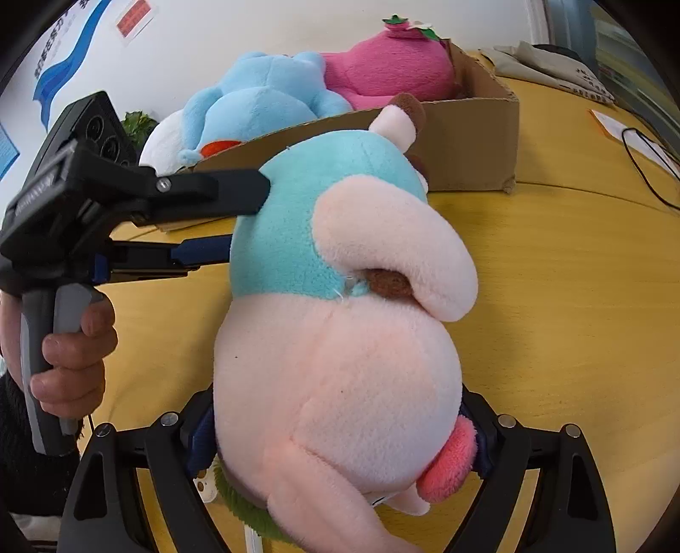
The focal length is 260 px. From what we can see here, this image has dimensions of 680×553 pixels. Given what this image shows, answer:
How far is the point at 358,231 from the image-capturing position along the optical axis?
66 mm

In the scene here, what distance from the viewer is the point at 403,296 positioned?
7.0 centimetres

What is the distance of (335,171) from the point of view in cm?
7.8

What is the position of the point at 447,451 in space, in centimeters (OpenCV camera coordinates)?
(3.3, 4.6, 6.2)

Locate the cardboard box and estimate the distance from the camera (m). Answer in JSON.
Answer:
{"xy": [468, 135], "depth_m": 0.131}

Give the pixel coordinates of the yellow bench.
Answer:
[574, 297]

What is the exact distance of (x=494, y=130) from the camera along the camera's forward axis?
120mm

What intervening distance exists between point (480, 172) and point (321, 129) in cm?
11.7

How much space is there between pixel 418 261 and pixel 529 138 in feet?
0.886

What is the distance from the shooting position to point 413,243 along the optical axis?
0.207ft

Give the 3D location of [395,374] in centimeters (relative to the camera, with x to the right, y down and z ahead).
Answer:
(1.4, 1.9, 6.0)

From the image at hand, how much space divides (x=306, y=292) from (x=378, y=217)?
28 millimetres

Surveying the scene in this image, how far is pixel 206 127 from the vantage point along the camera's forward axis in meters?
0.190

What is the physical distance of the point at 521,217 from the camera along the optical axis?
0.146 metres

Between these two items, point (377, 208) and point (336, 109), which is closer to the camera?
point (377, 208)

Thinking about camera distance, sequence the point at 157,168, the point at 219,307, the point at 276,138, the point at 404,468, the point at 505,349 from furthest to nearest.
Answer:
the point at 157,168 → the point at 219,307 → the point at 276,138 → the point at 505,349 → the point at 404,468

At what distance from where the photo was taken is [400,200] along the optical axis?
0.066m

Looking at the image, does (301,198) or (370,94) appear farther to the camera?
(370,94)

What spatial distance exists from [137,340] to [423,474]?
28.6cm
